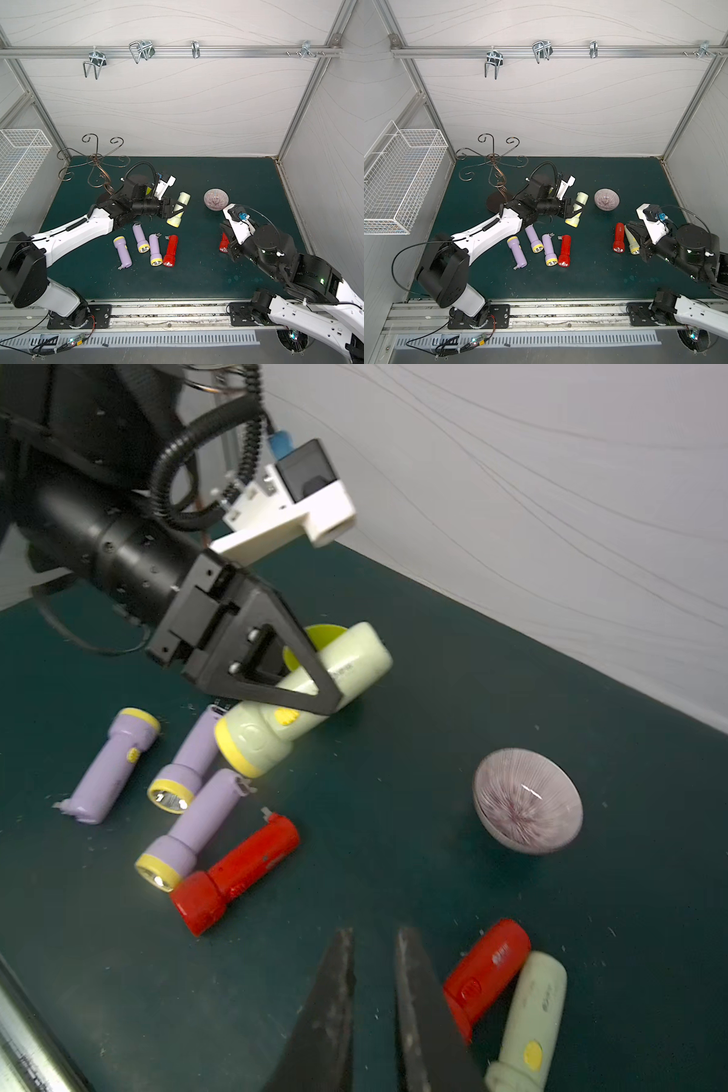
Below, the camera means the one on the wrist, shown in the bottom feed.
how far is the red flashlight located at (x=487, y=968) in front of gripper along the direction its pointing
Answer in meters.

0.160 meters forward.

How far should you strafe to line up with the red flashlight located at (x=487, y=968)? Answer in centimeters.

It's 9.9 centimeters to the right.

